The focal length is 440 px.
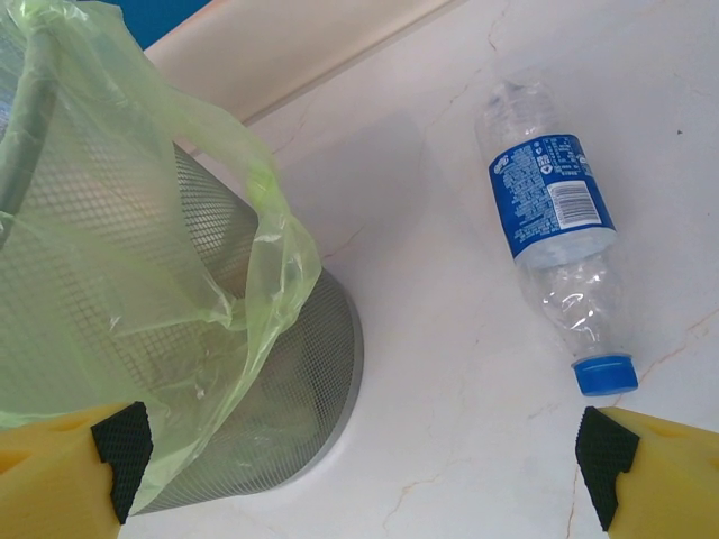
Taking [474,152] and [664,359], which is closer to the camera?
[664,359]

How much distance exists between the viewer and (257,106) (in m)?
0.57

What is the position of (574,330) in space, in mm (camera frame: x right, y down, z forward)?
(130, 36, 262)

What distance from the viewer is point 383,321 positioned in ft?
1.22

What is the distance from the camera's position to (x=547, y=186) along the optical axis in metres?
0.29

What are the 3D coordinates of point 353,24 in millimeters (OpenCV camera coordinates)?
(-5, -280, 499)

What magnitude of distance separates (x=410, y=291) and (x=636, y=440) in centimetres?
29.6

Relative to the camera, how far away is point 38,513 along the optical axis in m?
0.07

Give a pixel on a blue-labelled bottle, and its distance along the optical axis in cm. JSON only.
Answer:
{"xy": [557, 241], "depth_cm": 27.7}

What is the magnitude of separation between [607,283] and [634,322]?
31mm

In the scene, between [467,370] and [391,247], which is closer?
[467,370]

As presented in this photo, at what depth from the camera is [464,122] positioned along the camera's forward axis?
0.41m

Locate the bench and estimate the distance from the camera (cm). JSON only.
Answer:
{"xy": [448, 371], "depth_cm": 33.1}

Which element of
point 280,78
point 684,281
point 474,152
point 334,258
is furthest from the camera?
point 280,78

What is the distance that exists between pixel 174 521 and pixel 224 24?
50.5 cm

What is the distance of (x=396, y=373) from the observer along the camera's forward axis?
35.1 cm

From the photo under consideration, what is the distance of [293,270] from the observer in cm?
23.3

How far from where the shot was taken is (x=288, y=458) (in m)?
0.33

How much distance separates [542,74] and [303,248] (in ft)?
0.95
